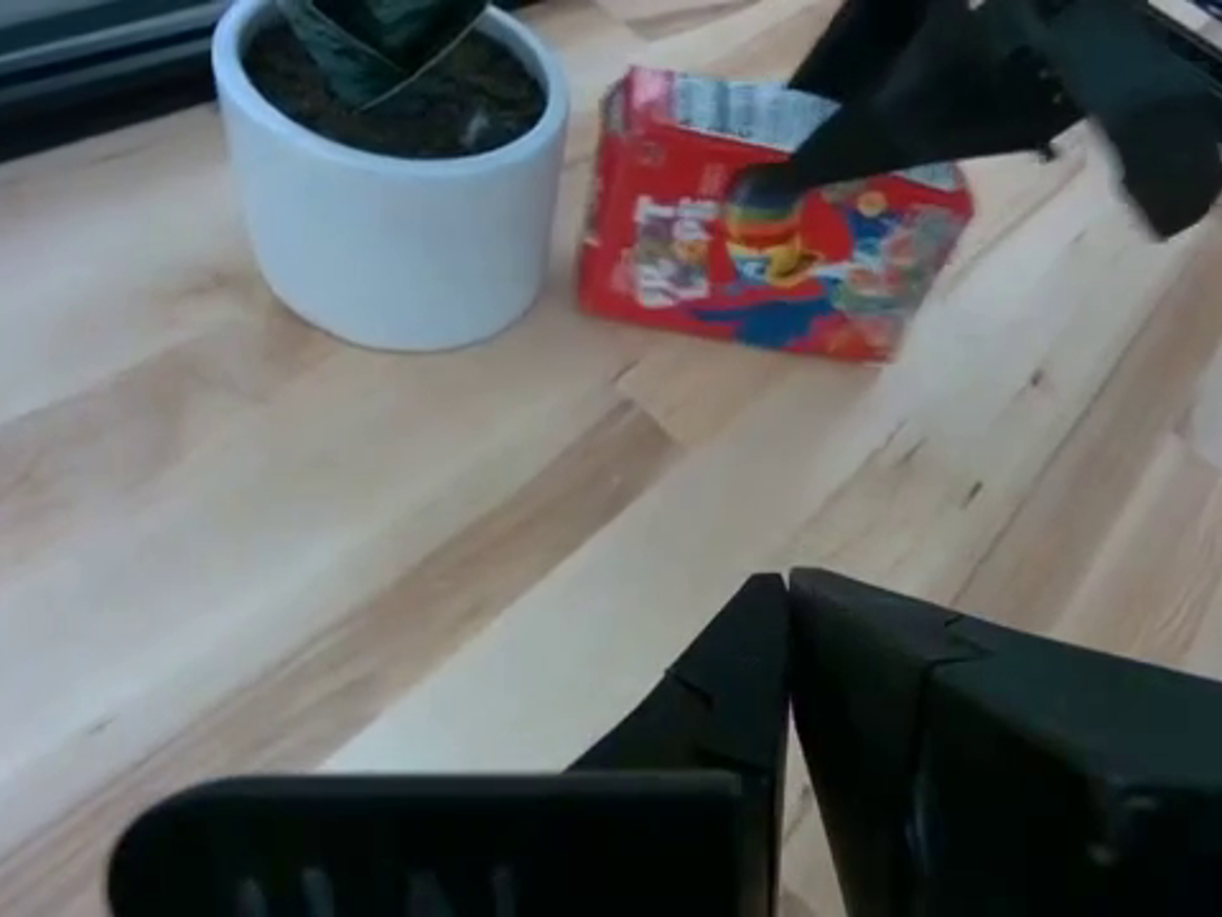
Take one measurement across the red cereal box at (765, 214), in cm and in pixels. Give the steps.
Real span ≈ 12.0 cm
Edges: (594, 183), (949, 249)
Span in the image = √((949 - 594)² + (249 - 183)²) = 361 px
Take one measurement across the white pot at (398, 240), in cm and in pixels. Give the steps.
Real span ≈ 8.9 cm
Edges: (234, 171), (555, 185)
Span in the image = √((555 - 234)² + (185 - 171)²) = 321 px
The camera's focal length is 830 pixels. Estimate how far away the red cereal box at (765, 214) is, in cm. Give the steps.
Distance = focal length · real span / span in the image = 830 · 12.0 / 361 = 27.6 cm
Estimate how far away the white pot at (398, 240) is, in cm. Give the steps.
Distance = focal length · real span / span in the image = 830 · 8.9 / 321 = 23.0 cm
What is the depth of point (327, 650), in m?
0.21
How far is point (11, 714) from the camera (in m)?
0.18
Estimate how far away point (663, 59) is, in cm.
40.7
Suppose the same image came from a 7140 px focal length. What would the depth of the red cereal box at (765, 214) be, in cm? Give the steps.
Distance = focal length · real span / span in the image = 7140 · 12.0 / 361 = 237.3 cm
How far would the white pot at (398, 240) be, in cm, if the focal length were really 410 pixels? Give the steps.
Distance = focal length · real span / span in the image = 410 · 8.9 / 321 = 11.4 cm
